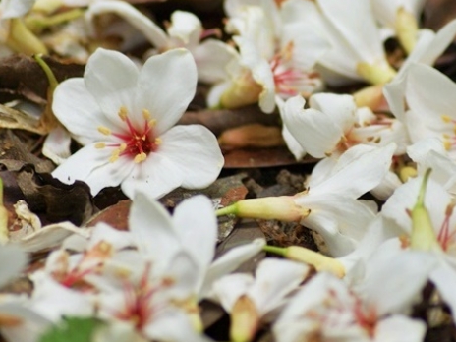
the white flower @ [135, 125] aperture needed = 4.2 centimetres.
